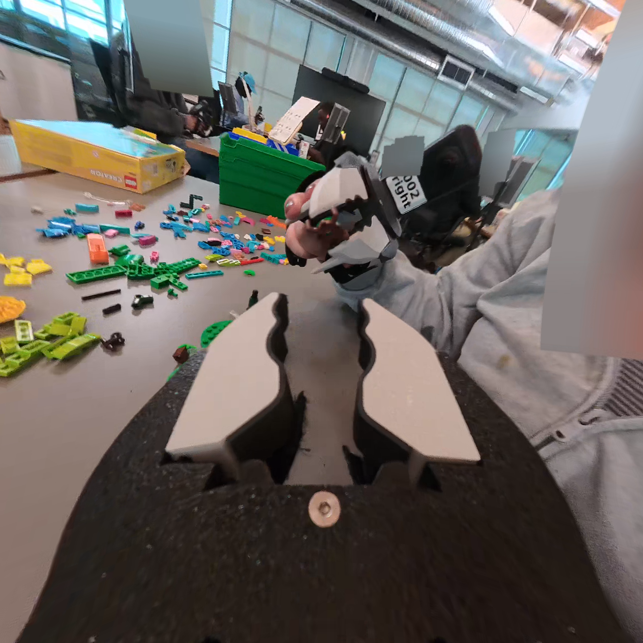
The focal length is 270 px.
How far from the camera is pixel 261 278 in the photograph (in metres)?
0.386

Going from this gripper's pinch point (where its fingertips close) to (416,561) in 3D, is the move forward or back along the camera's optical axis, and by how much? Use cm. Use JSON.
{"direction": "back", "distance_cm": 10.0}

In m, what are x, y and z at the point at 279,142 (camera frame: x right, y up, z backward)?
(-0.352, 1.503, -2.260)

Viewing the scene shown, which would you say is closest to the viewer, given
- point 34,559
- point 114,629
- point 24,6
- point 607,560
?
point 114,629

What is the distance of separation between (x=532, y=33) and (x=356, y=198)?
18.512 feet

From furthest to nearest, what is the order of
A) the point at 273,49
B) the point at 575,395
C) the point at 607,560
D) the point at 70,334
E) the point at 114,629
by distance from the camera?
the point at 273,49 > the point at 70,334 > the point at 575,395 > the point at 607,560 > the point at 114,629

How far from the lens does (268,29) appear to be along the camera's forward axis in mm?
4822

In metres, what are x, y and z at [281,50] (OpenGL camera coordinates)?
(-0.733, 4.999, -4.981)

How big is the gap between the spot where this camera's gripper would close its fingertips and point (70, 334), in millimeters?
204

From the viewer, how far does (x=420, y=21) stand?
12.430 ft

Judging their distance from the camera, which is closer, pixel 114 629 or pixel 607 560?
pixel 114 629

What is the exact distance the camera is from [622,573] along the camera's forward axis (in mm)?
144

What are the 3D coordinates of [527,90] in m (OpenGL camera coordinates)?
(3.478, 3.885, -4.545)

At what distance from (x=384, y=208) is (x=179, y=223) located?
0.355m

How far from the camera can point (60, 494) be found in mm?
136

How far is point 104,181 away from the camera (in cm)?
49.5

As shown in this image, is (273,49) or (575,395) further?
(273,49)

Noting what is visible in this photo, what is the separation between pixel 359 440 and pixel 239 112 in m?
4.160

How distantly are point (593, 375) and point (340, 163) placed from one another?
228mm

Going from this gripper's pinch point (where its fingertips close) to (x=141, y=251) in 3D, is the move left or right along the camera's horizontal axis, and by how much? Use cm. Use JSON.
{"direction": "left", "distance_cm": 23.4}

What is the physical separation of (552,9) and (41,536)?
6004 mm

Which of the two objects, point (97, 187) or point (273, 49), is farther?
point (273, 49)

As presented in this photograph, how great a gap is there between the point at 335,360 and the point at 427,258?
291.6 centimetres

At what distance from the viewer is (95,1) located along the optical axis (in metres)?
3.750

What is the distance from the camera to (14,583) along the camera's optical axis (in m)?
0.110

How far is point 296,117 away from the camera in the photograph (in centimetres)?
228.5

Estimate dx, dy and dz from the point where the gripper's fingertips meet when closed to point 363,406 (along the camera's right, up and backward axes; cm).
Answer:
(1.1, -3.3, 7.0)
